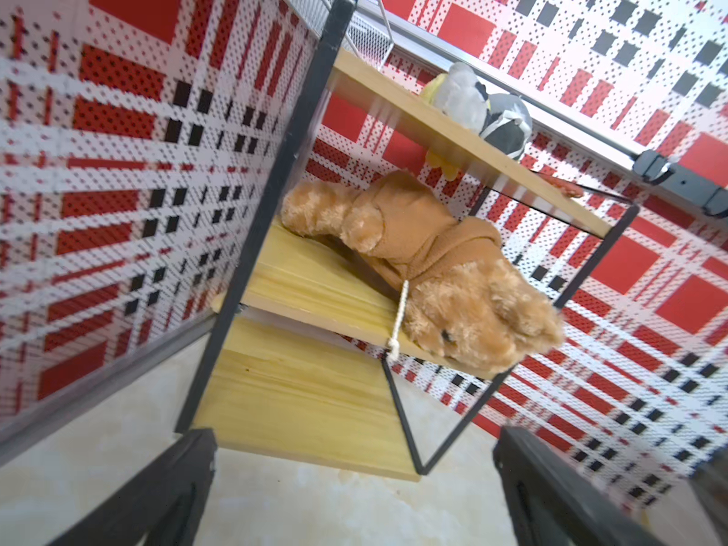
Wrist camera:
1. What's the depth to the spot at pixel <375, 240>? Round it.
26 cm
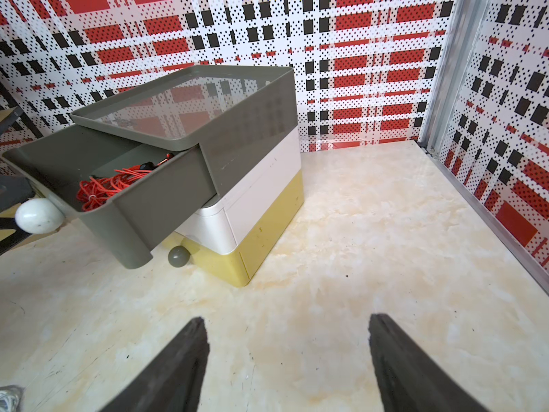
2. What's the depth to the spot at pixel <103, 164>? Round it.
32 cm
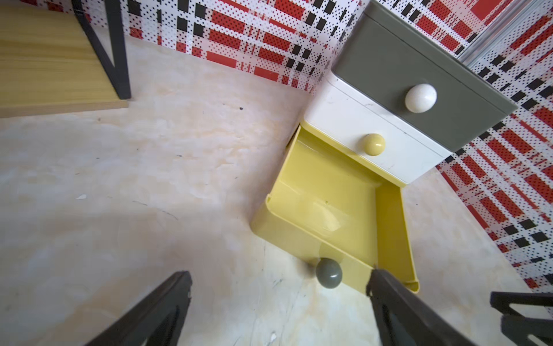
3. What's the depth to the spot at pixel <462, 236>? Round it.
43 cm
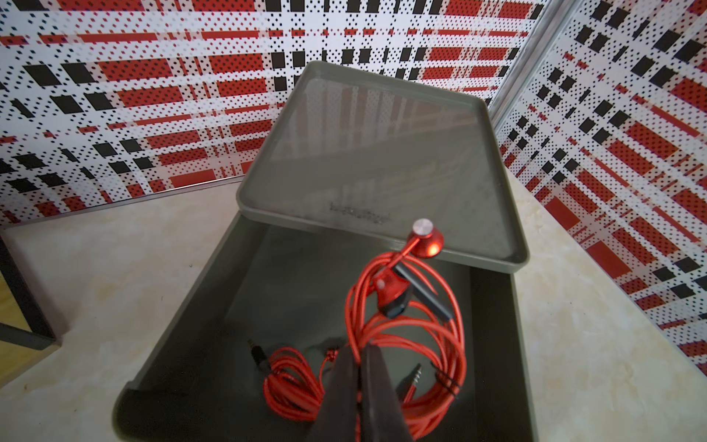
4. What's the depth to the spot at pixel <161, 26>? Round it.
28 cm
